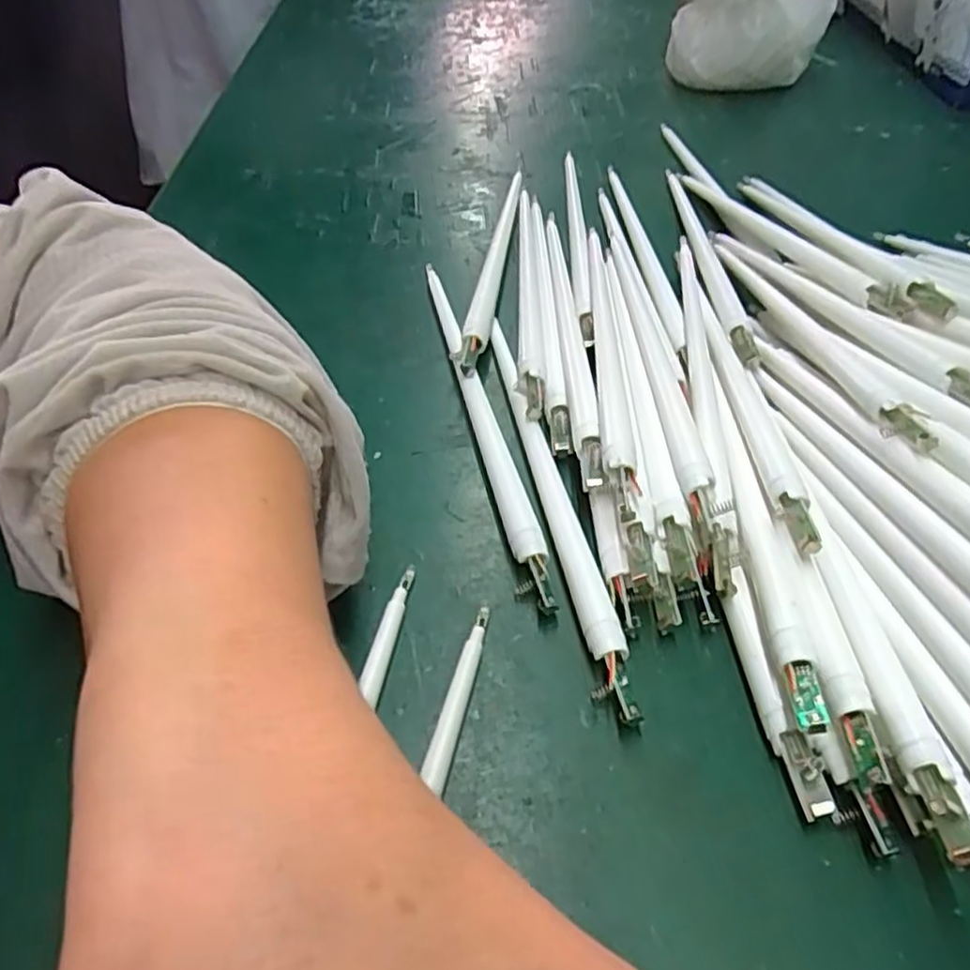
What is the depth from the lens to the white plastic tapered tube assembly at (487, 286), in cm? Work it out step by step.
Opposite edges: (521, 175), (459, 367)
Real size across the line of sight ≈ 10.1 cm
Size in pixels = sqrt((521 - 459)^2 + (367 - 175)^2) = 202 px
Focal length ≈ 730 px
Depth = focal length * real size / size in pixels = 730 * 10.1 / 202 = 36.5 cm
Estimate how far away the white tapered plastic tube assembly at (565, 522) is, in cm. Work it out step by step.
Opposite edges: (510, 351), (620, 719)
Real size across the line of sight ≈ 13.7 cm
Size in pixels = sqrt((620 - 510)^2 + (719 - 351)^2) = 384 px
Depth = focal length * real size / size in pixels = 730 * 13.7 / 384 = 26.0 cm
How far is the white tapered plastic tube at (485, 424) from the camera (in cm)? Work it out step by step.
Opposite edges: (435, 271), (531, 592)
Real size across the line of sight ≈ 13.4 cm
Size in pixels = sqrt((531 - 435)^2 + (592 - 271)^2) = 335 px
Depth = focal length * real size / size in pixels = 730 * 13.4 / 335 = 29.2 cm
